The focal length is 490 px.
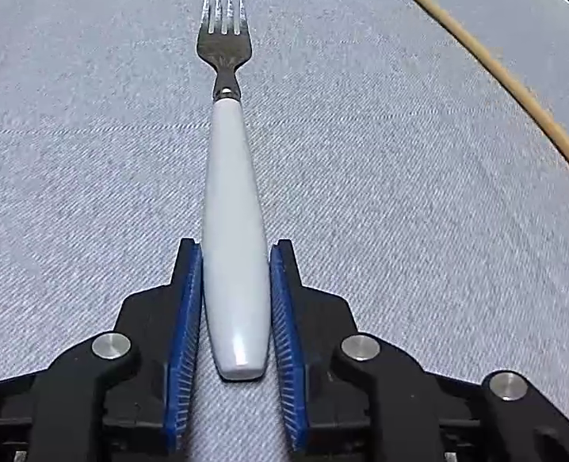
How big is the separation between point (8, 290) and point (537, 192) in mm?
185

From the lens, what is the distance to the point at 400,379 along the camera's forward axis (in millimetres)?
80

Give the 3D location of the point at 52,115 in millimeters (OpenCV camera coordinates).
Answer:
(-88, -41, 166)

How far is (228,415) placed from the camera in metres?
0.111

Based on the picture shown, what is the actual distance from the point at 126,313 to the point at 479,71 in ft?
0.685

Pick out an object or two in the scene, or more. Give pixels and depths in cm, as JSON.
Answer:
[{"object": "fork", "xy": [231, 171], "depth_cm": 15.0}, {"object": "grey cloth", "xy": [0, 171], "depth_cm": 14.4}]

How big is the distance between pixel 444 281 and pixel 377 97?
3.59 inches

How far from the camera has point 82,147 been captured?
158mm

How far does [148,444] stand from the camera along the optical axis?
0.072 metres

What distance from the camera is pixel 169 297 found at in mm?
99

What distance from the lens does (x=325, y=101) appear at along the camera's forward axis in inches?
7.57

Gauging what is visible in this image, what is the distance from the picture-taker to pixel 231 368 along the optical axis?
0.370ft

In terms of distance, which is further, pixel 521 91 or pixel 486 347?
pixel 521 91

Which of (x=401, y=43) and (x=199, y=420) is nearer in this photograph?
(x=199, y=420)

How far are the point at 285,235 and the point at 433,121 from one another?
8.9 cm

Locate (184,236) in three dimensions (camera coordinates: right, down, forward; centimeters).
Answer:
(-2.9, 0.2, 14.2)

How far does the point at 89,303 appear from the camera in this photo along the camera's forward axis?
4.82 inches

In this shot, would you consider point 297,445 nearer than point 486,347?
Yes
